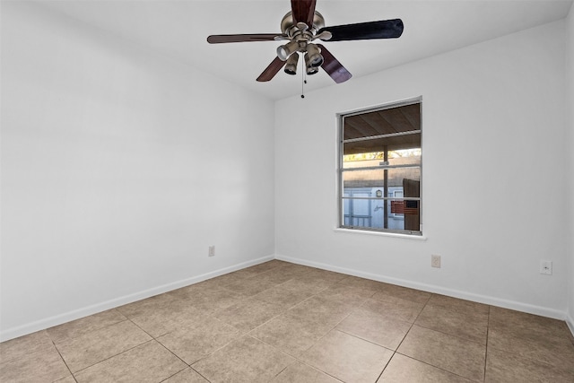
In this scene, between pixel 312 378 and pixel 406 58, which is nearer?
pixel 312 378

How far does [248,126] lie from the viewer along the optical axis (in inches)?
156

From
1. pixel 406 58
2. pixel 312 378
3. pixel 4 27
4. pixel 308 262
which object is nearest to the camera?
pixel 312 378

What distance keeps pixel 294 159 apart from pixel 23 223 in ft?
10.0

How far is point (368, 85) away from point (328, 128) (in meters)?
0.74

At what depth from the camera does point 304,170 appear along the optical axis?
4031 mm

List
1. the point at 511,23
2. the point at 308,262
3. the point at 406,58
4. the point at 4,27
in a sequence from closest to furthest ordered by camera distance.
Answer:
the point at 4,27 → the point at 511,23 → the point at 406,58 → the point at 308,262

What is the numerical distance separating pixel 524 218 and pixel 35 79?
4295mm

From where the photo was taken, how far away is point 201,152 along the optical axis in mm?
3332

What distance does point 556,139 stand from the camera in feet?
7.67

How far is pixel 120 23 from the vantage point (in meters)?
2.43

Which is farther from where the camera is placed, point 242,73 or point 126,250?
point 242,73

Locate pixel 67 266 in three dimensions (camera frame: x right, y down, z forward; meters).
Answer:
(-1.86, 0.64, 2.31)

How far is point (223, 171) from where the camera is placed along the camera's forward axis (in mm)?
3598

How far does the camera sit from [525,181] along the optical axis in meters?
2.46

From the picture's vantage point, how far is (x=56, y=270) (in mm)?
2248

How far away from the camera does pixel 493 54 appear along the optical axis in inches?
102

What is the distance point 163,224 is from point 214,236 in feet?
2.29

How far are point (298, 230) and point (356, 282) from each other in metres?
1.19

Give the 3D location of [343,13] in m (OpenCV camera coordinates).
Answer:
(0.46, -1.45, 2.21)

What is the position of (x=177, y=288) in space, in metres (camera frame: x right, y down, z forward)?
(-1.24, 1.09, 3.06)

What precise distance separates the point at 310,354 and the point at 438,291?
5.94ft

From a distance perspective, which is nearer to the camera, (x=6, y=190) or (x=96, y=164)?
(x=6, y=190)
